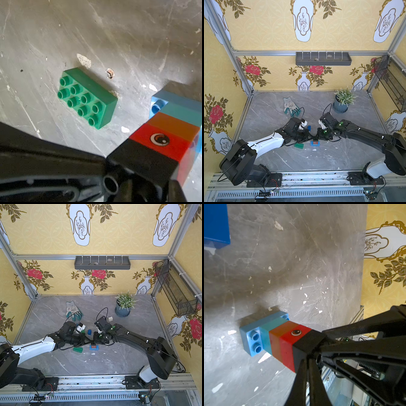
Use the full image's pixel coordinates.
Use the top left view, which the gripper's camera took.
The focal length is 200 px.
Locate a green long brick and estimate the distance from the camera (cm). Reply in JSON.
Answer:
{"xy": [86, 97], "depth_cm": 20.6}

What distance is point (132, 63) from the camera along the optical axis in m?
0.181

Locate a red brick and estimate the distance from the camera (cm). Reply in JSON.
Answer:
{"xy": [160, 142], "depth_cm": 10.6}

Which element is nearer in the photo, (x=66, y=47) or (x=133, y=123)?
(x=133, y=123)

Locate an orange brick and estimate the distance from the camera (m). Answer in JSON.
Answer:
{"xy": [176, 126], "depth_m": 0.121}

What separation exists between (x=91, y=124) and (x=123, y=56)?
0.235 feet

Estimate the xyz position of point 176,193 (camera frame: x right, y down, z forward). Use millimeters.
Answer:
(31, 35, 83)

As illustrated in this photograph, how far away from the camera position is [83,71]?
224 mm

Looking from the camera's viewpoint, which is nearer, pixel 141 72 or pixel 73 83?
pixel 141 72

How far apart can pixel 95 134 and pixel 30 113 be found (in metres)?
0.115

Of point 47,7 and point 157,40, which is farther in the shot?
point 47,7

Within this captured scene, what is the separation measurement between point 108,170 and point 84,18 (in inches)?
5.81

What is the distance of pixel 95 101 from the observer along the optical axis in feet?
0.672

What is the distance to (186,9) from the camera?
136 mm

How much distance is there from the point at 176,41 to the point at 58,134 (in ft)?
0.644

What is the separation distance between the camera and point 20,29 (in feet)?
0.888

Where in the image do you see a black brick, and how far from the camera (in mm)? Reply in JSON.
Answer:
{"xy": [144, 163], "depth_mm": 92}

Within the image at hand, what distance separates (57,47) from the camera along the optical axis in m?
0.238

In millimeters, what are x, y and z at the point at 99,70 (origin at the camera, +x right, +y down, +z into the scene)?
(0, -29, 209)

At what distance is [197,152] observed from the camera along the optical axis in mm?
135

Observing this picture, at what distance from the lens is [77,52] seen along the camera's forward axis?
0.221 m
